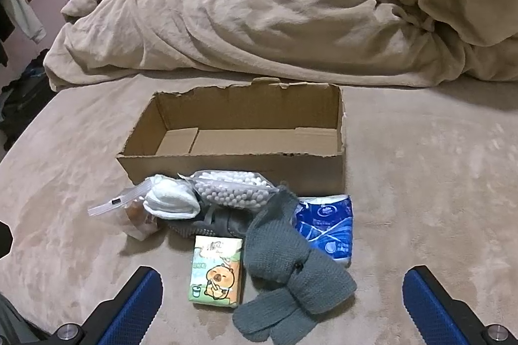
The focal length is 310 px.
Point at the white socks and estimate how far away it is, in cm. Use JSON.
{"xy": [171, 198], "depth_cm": 26.1}
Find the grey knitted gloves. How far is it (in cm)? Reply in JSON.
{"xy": [297, 277], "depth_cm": 23.4}
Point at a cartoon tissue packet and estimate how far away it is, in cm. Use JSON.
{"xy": [218, 272], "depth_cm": 25.9}
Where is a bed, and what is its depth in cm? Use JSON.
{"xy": [485, 203], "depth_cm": 29.6}
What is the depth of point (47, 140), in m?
0.476
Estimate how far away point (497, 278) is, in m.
0.240
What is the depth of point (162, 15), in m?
0.488
